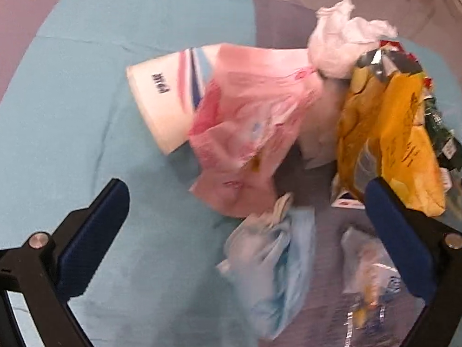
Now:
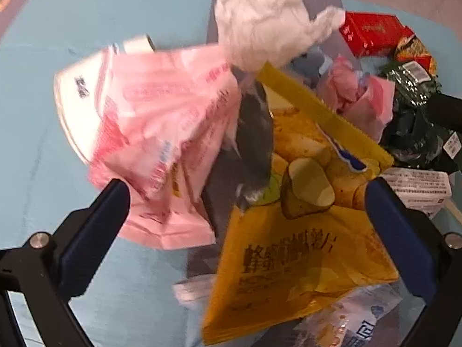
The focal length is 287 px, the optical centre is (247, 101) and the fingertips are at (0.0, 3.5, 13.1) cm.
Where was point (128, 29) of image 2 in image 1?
[180, 32]
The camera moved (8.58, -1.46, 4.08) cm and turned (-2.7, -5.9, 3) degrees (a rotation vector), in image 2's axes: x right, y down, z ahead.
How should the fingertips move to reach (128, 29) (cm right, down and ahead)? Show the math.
In image 1: (180, 32)
Lens distortion: too large to triangulate
Depth by eye: about 32.2 cm
Right of the camera: about -14.6 cm
Down from the camera: about -8.9 cm
Offset = (right, down, depth) - fingertips = (-14.6, -8.9, 32.2) - (0.0, 3.5, 13.1) = (-14.6, -12.4, 19.1) cm
If I closed now, would that point be between the fingertips? no
